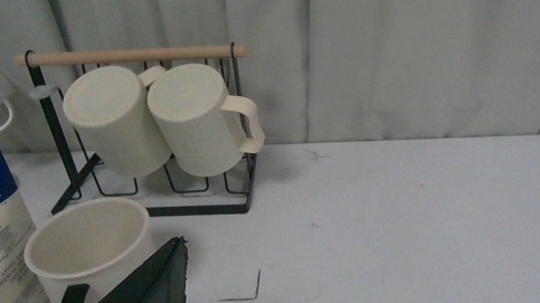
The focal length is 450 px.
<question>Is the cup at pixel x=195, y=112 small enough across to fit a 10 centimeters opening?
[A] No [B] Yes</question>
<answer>[B] Yes</answer>
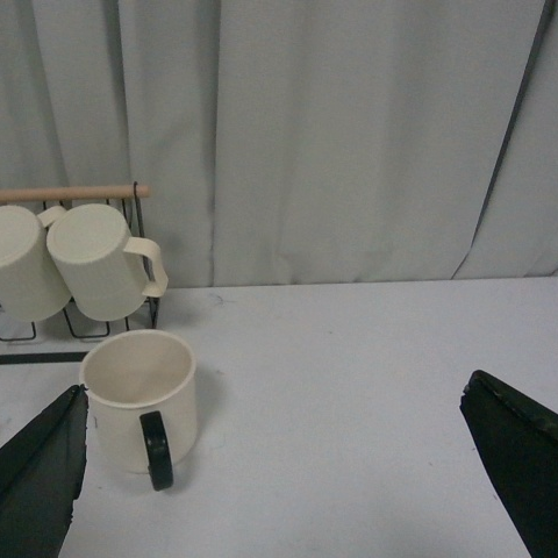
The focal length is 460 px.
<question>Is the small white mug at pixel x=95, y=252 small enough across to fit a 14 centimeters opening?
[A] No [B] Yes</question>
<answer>[B] Yes</answer>
